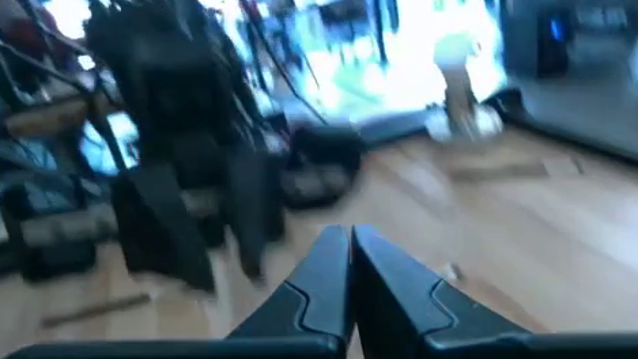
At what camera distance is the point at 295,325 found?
0.201 feet

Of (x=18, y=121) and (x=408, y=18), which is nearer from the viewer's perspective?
(x=18, y=121)

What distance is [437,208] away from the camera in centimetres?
46.7

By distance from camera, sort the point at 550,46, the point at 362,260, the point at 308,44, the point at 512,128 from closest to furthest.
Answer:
the point at 362,260 → the point at 512,128 → the point at 550,46 → the point at 308,44

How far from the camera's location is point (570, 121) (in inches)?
99.45

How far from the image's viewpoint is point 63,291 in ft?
1.50

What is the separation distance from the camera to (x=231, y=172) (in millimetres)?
216

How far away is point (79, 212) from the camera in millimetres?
216

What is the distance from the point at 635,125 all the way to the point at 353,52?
8.190 feet

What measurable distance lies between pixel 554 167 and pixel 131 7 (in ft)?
1.48

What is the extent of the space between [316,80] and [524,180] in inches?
141.61

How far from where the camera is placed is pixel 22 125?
135.2cm

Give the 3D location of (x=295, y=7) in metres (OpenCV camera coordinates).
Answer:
(-0.210, -1.552, 3.966)

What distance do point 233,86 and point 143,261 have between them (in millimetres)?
101

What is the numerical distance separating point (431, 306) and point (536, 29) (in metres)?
3.49

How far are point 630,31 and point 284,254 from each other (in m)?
3.40

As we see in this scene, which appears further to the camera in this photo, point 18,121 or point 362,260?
point 18,121

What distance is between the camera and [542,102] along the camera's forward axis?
285.4 cm

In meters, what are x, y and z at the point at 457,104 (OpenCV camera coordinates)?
(0.180, -0.099, 0.577)

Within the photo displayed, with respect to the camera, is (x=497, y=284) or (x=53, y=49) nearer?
(x=497, y=284)

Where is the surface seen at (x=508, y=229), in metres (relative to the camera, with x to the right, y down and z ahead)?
(0.176, 0.046, 0.414)

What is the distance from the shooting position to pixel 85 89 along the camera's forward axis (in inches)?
59.46

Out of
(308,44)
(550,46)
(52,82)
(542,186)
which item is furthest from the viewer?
(308,44)
